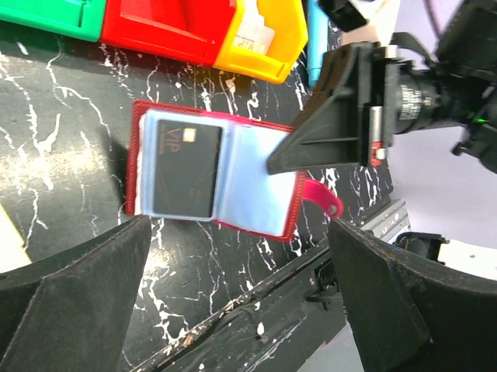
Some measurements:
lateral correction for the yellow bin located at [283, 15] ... right
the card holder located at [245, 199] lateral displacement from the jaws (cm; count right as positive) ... 0.4
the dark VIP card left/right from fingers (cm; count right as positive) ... -4.4
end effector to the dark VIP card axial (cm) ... 10.0
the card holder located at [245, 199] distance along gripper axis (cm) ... 8.2
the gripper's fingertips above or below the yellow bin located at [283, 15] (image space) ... below
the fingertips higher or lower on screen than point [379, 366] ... higher
